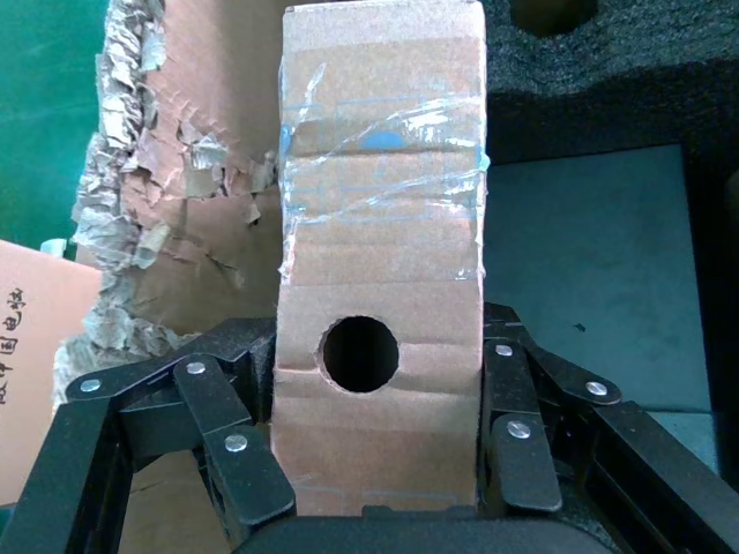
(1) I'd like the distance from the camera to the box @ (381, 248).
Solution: About 131 millimetres.
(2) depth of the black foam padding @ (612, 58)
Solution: About 278 millimetres.
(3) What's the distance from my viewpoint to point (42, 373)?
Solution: About 846 millimetres.
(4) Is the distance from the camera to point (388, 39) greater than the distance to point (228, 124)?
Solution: Nope.
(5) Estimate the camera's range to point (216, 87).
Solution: About 211 millimetres.
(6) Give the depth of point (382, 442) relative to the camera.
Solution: About 127 millimetres.
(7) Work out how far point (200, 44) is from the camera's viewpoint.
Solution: About 200 millimetres.
